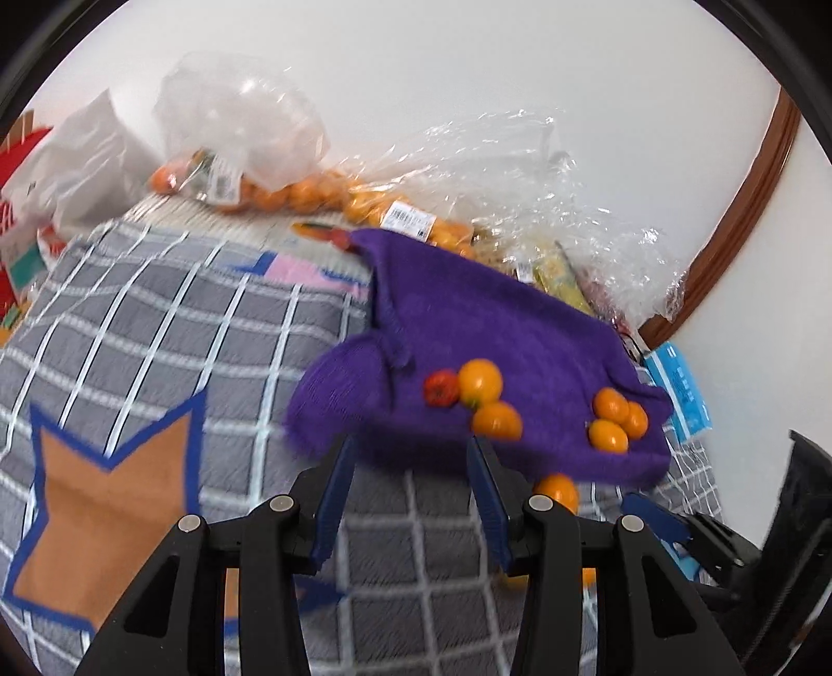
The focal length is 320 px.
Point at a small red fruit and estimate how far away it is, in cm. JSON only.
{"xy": [441, 388], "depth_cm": 20.0}
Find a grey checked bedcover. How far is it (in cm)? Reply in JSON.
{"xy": [156, 338], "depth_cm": 15.5}
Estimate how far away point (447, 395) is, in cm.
20.1
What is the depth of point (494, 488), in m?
0.084
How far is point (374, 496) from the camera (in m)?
0.157
